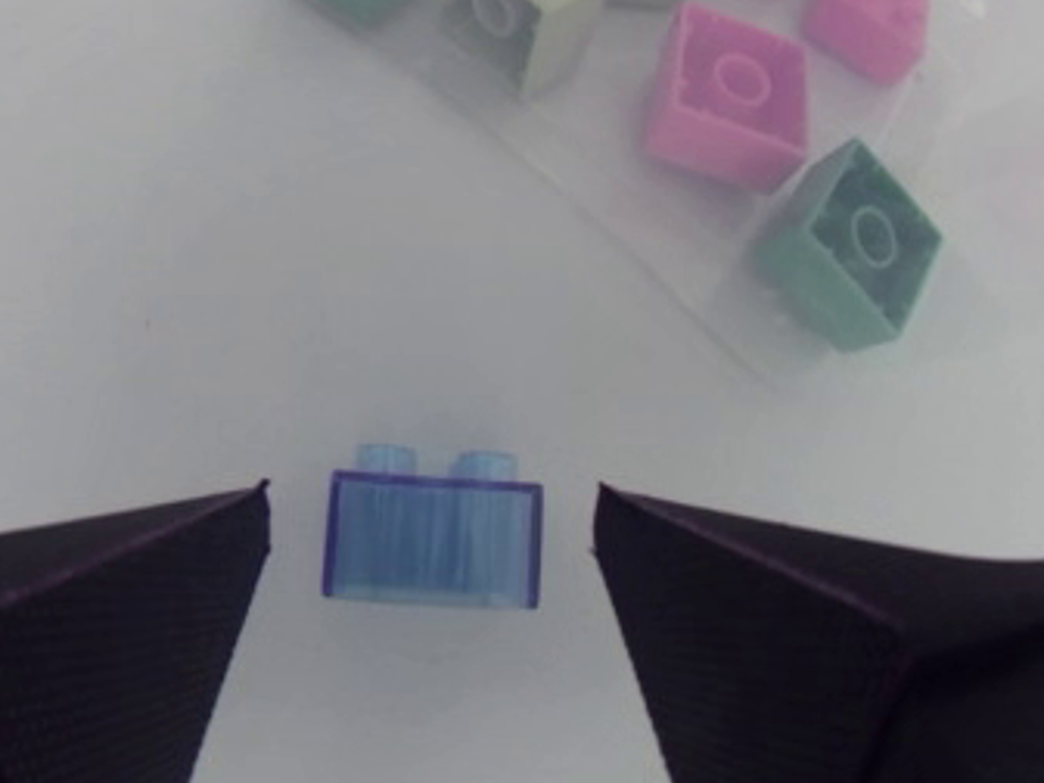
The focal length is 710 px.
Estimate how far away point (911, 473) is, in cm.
13.7
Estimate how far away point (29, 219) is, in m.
0.141
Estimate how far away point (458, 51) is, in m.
0.160
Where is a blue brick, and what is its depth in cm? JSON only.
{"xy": [436, 545], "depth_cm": 10.0}
